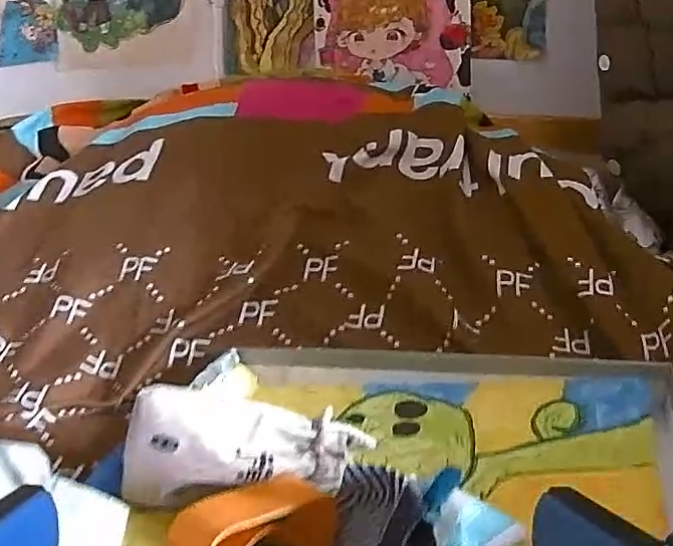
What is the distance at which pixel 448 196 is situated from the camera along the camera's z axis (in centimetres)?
69.6

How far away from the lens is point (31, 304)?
64.2 cm

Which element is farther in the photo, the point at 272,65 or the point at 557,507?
the point at 272,65

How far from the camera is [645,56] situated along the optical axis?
79.6 centimetres

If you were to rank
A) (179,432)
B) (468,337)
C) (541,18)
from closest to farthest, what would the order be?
(179,432), (468,337), (541,18)

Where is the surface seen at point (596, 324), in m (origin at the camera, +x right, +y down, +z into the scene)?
(0.206, 0.039, 0.565)

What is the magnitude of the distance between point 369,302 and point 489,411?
0.163m

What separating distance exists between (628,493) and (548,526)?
13.54 inches

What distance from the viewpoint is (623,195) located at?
2.678ft

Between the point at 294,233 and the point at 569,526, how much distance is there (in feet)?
1.937

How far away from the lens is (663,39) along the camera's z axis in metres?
0.764

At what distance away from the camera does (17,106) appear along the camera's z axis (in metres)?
1.245

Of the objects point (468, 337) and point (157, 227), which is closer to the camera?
point (468, 337)

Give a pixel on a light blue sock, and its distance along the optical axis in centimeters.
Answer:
(473, 530), 35.6 centimeters

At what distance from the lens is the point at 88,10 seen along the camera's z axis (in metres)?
1.188

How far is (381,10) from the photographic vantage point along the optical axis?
112.7 cm

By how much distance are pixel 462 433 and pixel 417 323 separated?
0.127 metres

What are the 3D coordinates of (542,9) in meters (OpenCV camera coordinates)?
(0.330, -0.420, 1.103)
